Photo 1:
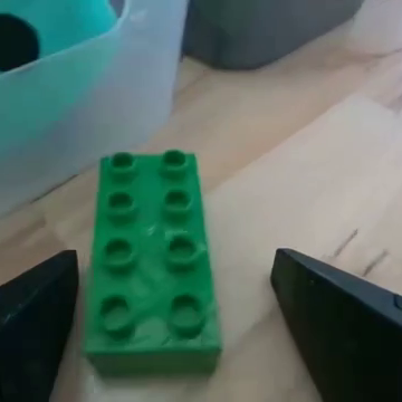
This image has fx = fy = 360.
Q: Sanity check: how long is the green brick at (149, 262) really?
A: Roughly 63 millimeters.
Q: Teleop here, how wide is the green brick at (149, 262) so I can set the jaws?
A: 30 millimeters or so.
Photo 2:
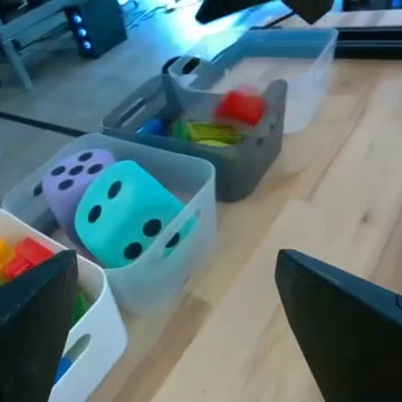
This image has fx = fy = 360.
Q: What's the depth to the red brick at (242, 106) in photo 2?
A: The depth is 415 millimeters.
